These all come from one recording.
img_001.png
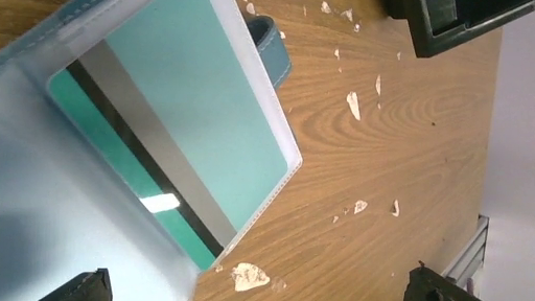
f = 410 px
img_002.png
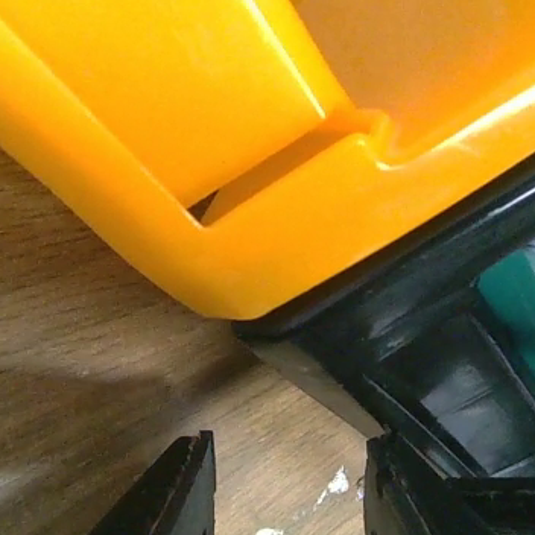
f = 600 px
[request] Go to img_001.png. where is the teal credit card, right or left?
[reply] Left.
